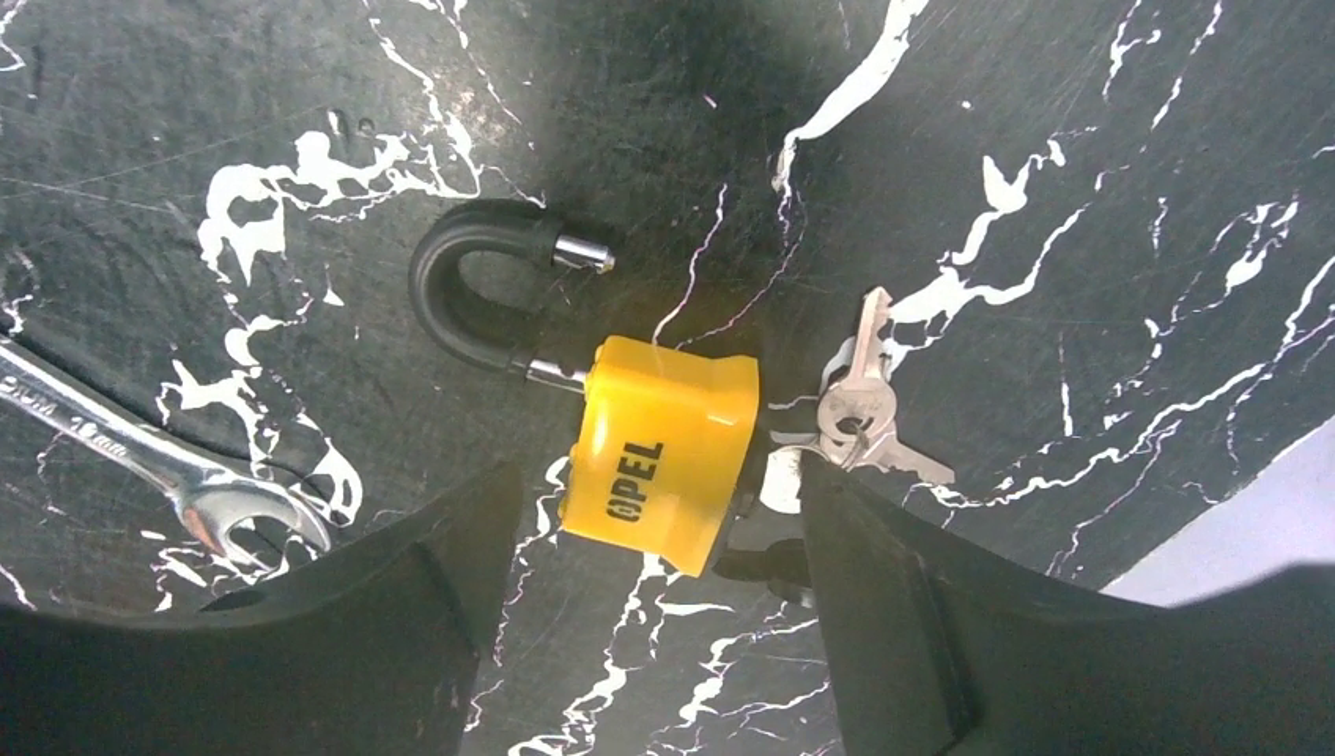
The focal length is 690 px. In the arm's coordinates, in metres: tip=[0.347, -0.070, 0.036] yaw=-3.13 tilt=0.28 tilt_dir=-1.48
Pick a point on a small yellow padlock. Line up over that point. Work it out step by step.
Small yellow padlock: at (669, 400)
Spot straight below the gripper: (632, 465)
Offset right in the image ≈ 0.008 m
Offset up in the image ≈ 0.020 m
Image right, in the arm's axes = (cos(yaw), sin(yaw)) = (cos(-3.13), sin(-3.13)) = (-1.000, -0.012)
Image up, in the arm's axes = (-sin(yaw), cos(yaw)) = (0.012, -1.000)
Move = offset right × image right + offset up × image up = 0.008 × (-1.000, -0.012) + 0.020 × (0.012, -1.000) = (-0.008, -0.020) m
Goal = tip + move = (0.347, -0.070) + (-0.008, -0.020) = (0.339, -0.090) m
Distance to move = √((-0.008)² + (-0.020)²) = 0.022 m
Lined up before moving (within 0.02 m)? 0.022 ≥ 0.02, so no
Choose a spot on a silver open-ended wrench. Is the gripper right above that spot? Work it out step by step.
Silver open-ended wrench: at (219, 492)
Spot straight below the gripper: (632, 465)
Offset right in the image ≈ -0.111 m
Offset up in the image ≈ -0.025 m
Image right, in the arm's axes = (cos(yaw), sin(yaw)) = (cos(-3.13), sin(-3.13)) = (-1.000, -0.012)
Image up, in the arm's axes = (-sin(yaw), cos(yaw)) = (0.012, -1.000)
Move = offset right × image right + offset up × image up = -0.111 × (-1.000, -0.012) + (-0.025) × (0.012, -1.000) = (0.111, 0.026) m
Goal = tip + move = (0.347, -0.070) + (0.111, 0.026) = (0.458, -0.044) m
Distance to move = √(0.111² + 0.026²) = 0.114 m
Lined up (within 0.02 m)? 0.114 ≥ 0.02, so no
